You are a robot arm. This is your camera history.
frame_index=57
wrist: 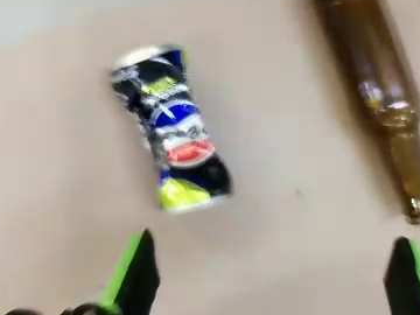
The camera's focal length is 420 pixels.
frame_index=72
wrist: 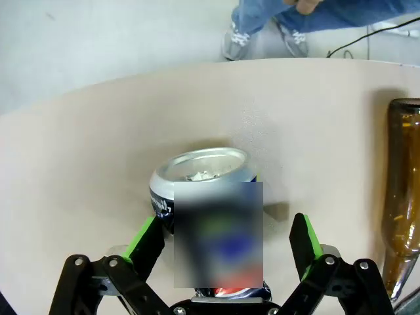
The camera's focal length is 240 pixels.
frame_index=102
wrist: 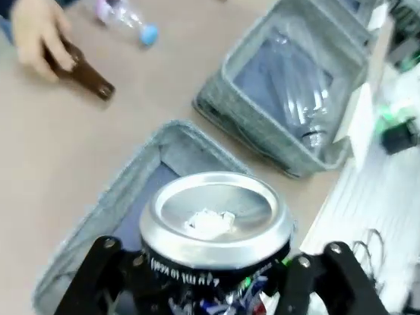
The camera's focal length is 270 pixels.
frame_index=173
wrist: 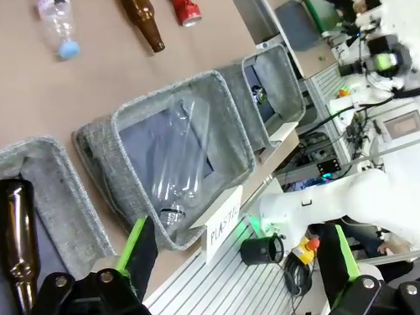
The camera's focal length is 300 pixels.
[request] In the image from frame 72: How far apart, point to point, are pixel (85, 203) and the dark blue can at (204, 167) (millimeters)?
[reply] Just about 76 mm.
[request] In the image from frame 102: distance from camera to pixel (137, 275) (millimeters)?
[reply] Pixel (137, 275) sits about 99 mm away.
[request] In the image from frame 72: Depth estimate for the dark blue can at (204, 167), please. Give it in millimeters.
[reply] Its depth is about 118 mm.
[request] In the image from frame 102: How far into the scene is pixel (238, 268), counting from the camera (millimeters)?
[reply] 98 mm, roughly.
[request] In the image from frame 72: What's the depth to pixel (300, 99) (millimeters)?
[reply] Roughly 133 mm.
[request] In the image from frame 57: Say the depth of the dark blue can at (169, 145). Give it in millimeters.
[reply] That's 276 mm.
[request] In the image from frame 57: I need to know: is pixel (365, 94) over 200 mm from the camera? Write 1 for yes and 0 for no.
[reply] 1
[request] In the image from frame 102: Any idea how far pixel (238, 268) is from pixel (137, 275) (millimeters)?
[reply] Roughly 40 mm in a straight line.
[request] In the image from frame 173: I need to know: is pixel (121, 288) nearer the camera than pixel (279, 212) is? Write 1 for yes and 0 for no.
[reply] 1
